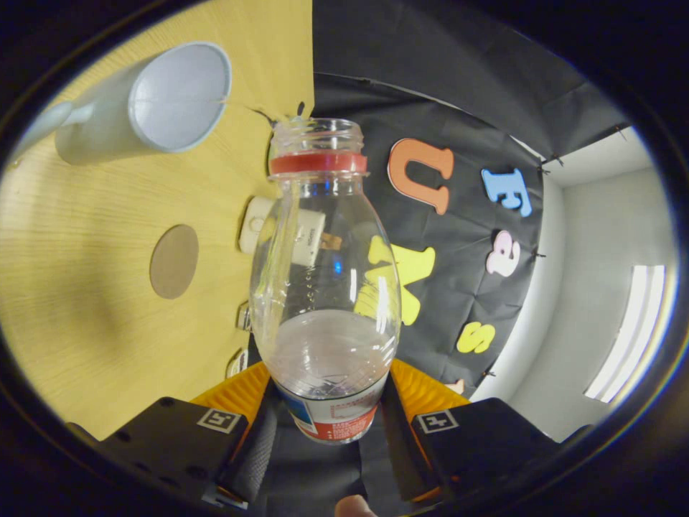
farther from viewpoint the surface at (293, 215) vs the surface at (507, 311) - the surface at (507, 311)
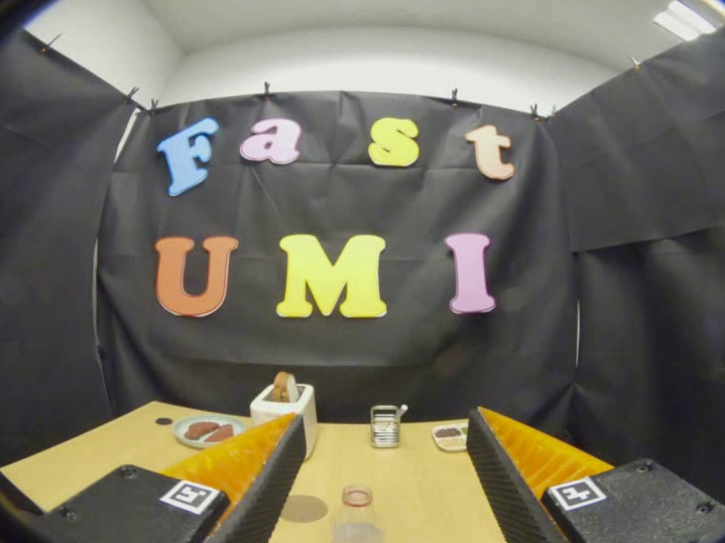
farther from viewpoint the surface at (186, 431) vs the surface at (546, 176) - the surface at (546, 176)
